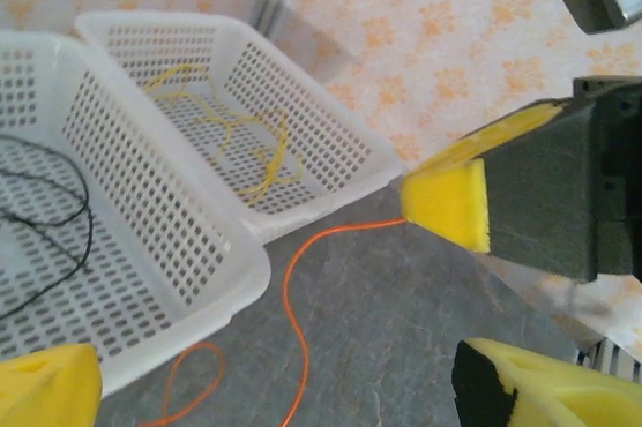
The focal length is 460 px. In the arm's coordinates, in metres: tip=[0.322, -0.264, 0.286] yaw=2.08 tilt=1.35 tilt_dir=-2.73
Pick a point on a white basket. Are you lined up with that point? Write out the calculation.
White basket: at (173, 264)
Where the gripper would land, going straight down: below the image
Error right in the image ~ 0.002 m
Error up in the image ~ 0.220 m
Image right, in the arm's axes = (cos(yaw), sin(yaw)) = (cos(2.08), sin(2.08)) = (-0.487, 0.873)
Image up, in the arm's axes = (-sin(yaw), cos(yaw)) = (-0.873, -0.487)
Move = error right * image right + error up * image up = 0.002 * (-0.487, 0.873) + 0.220 * (-0.873, -0.487) = (-0.193, -0.105) m
Target = tip + move = (0.322, -0.264) + (-0.193, -0.105) = (0.129, -0.369) m
Length of the move = sqrt((-0.193)**2 + (-0.105)**2) = 0.220 m
Lined up (within 0.02 m)? 0.220 >= 0.02, so no
